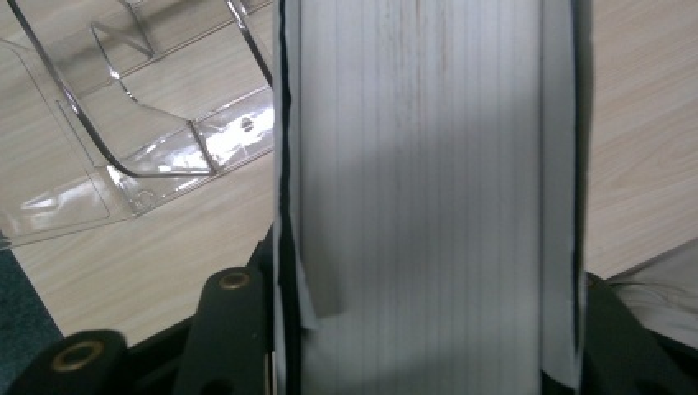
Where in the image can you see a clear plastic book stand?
(165,140)

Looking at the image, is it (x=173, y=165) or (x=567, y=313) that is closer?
(x=567, y=313)

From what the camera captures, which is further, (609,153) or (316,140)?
(609,153)

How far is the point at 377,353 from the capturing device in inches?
2.49

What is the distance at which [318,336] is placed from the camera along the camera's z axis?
0.064 metres

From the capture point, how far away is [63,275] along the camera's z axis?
0.911 feet

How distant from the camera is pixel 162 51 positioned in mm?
266

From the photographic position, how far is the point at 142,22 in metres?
0.264

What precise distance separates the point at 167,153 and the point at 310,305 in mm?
253

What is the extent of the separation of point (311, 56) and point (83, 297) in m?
0.316

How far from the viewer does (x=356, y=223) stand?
0.062 metres

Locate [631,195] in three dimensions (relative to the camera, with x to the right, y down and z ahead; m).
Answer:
(0.233, -0.002, 0.293)

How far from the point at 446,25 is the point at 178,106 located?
26.1cm

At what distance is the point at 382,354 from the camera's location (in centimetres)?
6.3

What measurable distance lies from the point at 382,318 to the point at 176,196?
0.841 feet

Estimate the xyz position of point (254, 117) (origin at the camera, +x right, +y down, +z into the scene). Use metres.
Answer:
(-0.073, -0.062, 0.274)

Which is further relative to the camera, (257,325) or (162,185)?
(162,185)

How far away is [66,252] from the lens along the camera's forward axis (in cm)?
27.6
